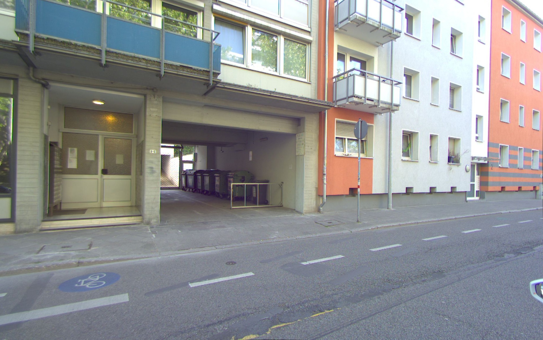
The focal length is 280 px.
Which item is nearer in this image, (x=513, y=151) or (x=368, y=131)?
(x=368, y=131)

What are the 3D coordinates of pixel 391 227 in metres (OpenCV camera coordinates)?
(3.51, 1.57, 8.26)

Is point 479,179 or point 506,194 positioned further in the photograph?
point 506,194

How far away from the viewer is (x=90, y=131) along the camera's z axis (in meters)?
8.83

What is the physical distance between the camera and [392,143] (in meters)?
12.3

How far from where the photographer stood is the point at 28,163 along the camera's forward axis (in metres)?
6.21

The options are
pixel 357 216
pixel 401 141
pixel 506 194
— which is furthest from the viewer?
pixel 506 194

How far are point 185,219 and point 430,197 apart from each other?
40.1ft

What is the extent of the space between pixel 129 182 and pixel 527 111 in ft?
83.7

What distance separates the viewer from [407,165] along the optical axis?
1289cm

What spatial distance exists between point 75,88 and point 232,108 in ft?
14.0

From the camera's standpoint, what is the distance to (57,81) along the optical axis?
6561 millimetres

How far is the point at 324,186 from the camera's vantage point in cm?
1035

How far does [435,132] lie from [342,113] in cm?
636

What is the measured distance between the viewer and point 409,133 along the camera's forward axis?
13486 mm

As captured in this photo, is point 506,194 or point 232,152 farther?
point 506,194

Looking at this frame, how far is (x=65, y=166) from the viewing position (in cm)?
859

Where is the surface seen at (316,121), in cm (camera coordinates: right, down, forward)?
(157, -180, 1032)

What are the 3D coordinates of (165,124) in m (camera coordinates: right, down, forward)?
(-4.86, -2.06, 12.54)

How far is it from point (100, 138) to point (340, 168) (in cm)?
840

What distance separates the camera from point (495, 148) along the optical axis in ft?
56.9

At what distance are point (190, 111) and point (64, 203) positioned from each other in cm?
472

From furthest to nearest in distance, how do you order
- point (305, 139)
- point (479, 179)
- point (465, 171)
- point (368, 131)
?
point (479, 179) → point (465, 171) → point (368, 131) → point (305, 139)
